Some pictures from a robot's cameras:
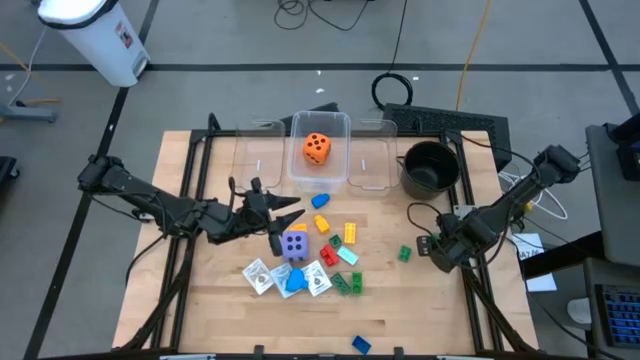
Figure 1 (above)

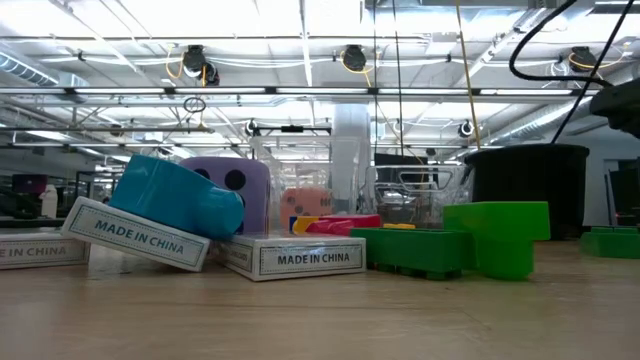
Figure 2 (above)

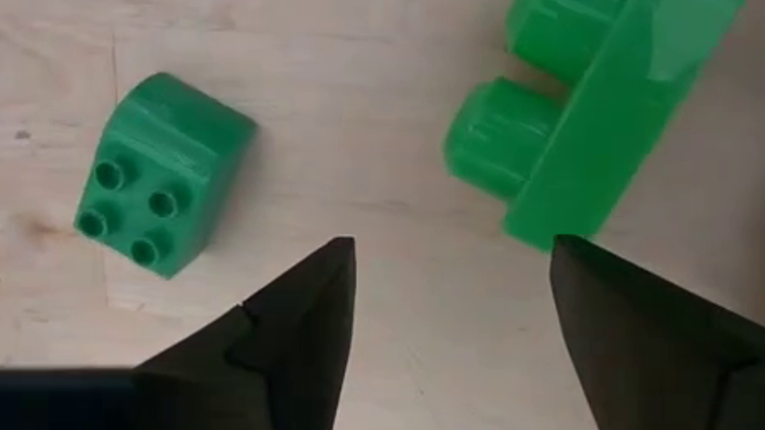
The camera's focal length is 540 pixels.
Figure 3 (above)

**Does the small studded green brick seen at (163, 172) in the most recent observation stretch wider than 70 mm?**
No.

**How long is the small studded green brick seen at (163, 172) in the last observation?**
53 mm.

